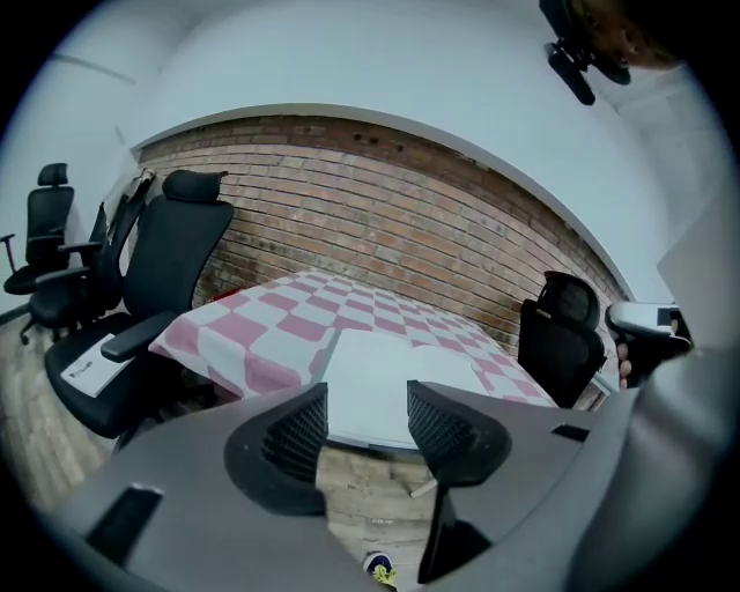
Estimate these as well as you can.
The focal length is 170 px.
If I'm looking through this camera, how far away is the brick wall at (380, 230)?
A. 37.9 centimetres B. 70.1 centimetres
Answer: B. 70.1 centimetres
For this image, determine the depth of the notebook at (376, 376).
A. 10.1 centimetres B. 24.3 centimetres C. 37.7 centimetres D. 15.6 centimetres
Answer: B. 24.3 centimetres
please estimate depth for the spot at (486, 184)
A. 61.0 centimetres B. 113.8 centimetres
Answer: A. 61.0 centimetres
